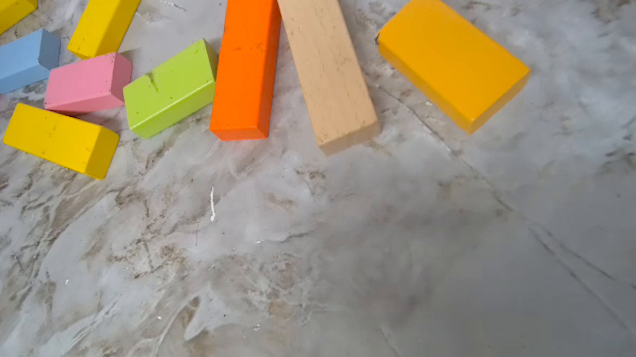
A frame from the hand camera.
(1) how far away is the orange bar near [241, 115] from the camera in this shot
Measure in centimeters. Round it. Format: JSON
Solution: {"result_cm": 19}
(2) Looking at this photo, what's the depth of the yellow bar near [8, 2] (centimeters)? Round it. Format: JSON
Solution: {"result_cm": 29}
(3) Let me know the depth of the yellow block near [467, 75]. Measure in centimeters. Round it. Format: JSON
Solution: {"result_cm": 15}
